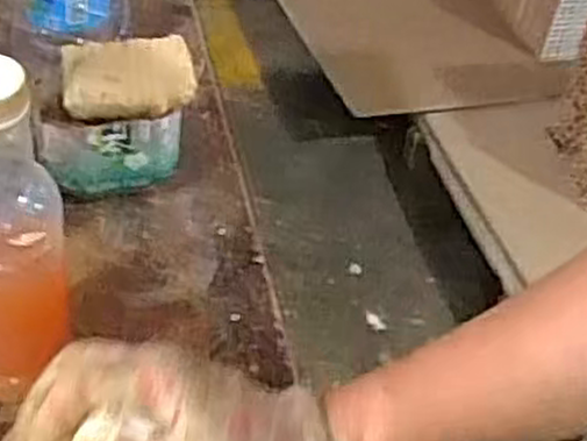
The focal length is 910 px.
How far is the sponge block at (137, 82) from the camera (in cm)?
63.5
